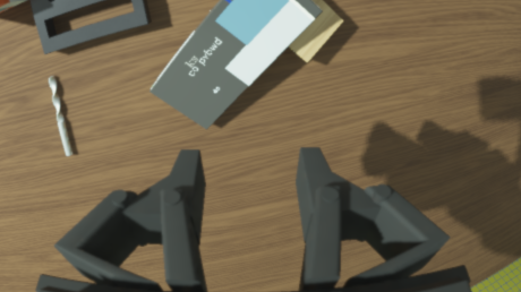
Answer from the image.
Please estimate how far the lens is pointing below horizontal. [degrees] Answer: 59
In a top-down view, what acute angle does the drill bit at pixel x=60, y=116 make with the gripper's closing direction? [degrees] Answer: 89
